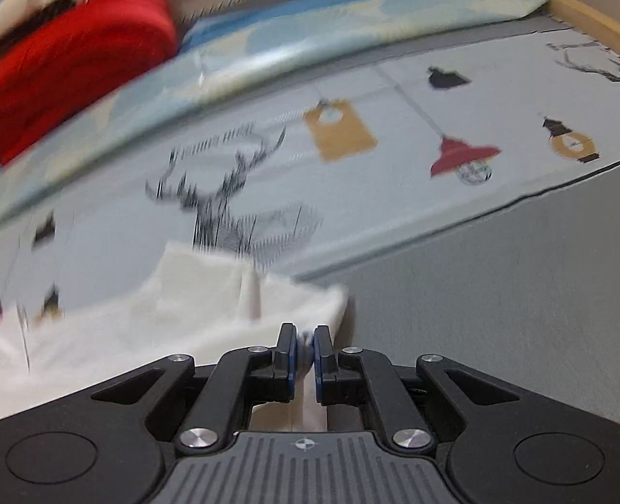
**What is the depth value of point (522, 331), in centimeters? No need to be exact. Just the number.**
21

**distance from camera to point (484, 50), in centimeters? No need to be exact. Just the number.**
45

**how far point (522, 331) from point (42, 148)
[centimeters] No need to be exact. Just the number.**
94

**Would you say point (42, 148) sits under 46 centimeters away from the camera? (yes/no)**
no

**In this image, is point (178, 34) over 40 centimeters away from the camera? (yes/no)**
yes

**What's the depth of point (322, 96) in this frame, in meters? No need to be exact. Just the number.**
0.45

